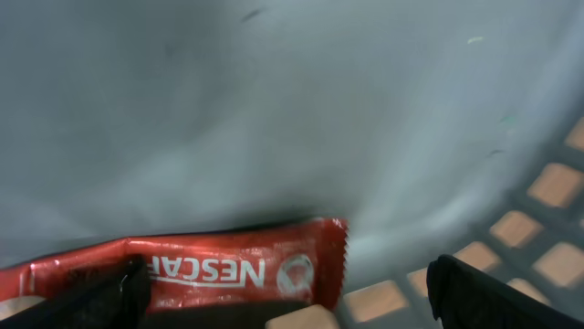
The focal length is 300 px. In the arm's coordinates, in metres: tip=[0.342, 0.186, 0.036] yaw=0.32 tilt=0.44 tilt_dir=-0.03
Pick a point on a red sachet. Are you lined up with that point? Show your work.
Red sachet: pixel (228, 269)
Where the gripper would land: (278, 247)
Offset right in the image ≈ -0.017 m
Offset up in the image ≈ -0.004 m
Image right, in the arm's axes = (cos(yaw), sin(yaw)) = (cos(0.32), sin(0.32)) = (0.949, 0.315)
Image up, in the arm's axes = (-sin(yaw), cos(yaw)) = (-0.315, 0.949)
Move = offset right × image right + offset up × image up = -0.017 × (0.949, 0.315) + (-0.004) × (-0.315, 0.949) = (-0.015, -0.009) m
Target = tip + move = (0.342, 0.186) + (-0.015, -0.009) = (0.327, 0.177) m
Length of the move = √((-0.015)² + (-0.009)²) = 0.017 m
Lined up (within 0.02 m)? 0.017 < 0.02, so yes
